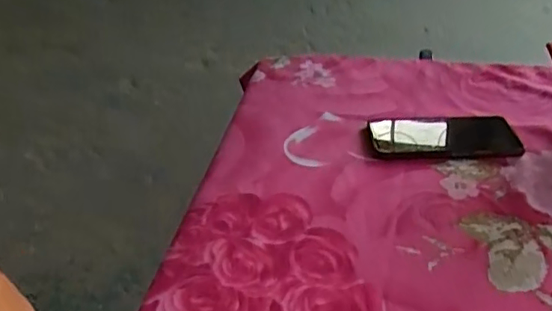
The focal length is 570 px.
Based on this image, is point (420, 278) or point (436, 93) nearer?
point (420, 278)

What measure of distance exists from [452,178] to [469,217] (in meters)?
0.06

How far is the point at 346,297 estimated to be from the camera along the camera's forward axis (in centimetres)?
46.1

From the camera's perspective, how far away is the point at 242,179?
59.1 cm

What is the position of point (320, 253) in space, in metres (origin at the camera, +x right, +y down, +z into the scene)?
(0.039, 0.086, 0.499)

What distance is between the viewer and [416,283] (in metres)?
0.47

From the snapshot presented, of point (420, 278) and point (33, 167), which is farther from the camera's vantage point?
point (33, 167)

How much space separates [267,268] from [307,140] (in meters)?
0.20

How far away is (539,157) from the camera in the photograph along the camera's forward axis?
599mm

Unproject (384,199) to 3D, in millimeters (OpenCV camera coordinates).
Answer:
(105, 43, 554)

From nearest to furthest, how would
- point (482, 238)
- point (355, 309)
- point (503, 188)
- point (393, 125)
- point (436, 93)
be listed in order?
point (355, 309), point (482, 238), point (503, 188), point (393, 125), point (436, 93)

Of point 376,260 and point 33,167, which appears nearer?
point 376,260

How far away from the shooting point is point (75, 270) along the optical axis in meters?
1.19

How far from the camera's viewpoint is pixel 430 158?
0.60 metres

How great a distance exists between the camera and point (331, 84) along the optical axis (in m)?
0.74

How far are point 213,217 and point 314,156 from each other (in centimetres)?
13.5

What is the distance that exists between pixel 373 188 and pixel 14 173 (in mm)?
1366

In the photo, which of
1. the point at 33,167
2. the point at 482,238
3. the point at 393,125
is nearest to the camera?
the point at 482,238

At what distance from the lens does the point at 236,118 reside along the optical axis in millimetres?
704

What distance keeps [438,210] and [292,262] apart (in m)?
0.15

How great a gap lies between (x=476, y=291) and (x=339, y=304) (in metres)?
0.11

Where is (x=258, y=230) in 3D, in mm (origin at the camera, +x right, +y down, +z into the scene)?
(-16, 69, 528)

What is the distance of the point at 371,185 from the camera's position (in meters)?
0.58
